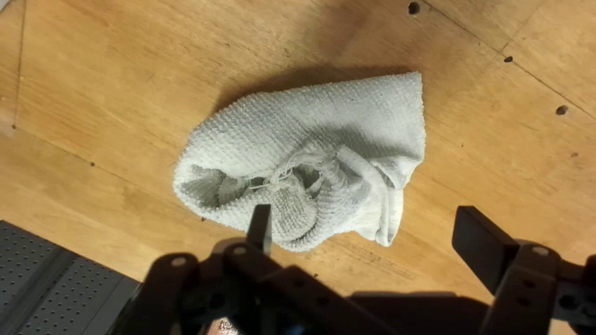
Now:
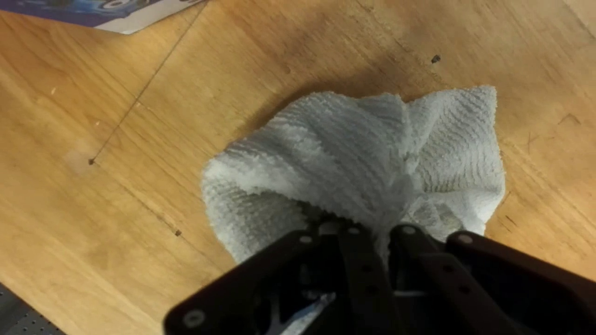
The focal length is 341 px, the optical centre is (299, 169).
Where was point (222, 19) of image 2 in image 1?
out of view
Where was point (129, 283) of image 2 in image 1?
[80, 205]
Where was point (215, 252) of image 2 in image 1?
[124, 172]
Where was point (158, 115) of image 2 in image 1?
[39, 83]
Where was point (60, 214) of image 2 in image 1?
[14, 167]
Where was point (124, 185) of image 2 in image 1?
[43, 139]
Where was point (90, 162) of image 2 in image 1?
[13, 127]
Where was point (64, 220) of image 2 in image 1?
[19, 171]
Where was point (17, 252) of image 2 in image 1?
[2, 199]
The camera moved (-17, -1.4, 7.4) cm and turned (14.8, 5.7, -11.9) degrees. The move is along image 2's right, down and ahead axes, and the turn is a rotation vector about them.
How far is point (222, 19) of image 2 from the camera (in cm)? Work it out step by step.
Same point in image 1: out of view, so can't triangulate
Depth by eye ≈ 23.6 cm
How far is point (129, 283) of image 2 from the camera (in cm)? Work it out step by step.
Same point in image 1: (80, 205)
Lens distortion: small
With the camera's turn undone = (80, 205) rotated by (-14.8, -5.7, 11.9) degrees = (4, 247)
Disparity in x = 4 − 129 = -125 px
Pixels from centre = 4 − 299 = -295 px
Depth = (focal length × move right − pixels from centre × move ahead) ÷ disparity = (341 × (-17) − (-295) × 7.4) ÷ (-125) = (-5797 − (-2183)) ÷ (-125) = -3614 ÷ (-125) = 28.9 cm
